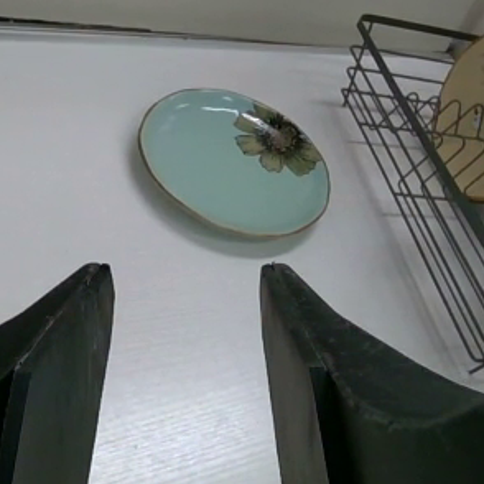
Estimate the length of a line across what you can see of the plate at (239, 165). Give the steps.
True size: about 19.9 cm
Opposite edges: (144, 117), (325, 207)
Apparent size = sqrt((325 - 144)^2 + (207 - 117)^2) = 202 px
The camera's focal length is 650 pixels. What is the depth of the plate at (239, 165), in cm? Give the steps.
Distance from the camera = focal length * true size / apparent size = 650 * 19.9 / 202 = 64.0 cm
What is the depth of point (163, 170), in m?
0.610
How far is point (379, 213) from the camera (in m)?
0.677
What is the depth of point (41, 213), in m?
0.534
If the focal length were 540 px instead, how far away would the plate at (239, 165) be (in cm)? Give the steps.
Distance from the camera = focal length * true size / apparent size = 540 * 19.9 / 202 = 53.2 cm
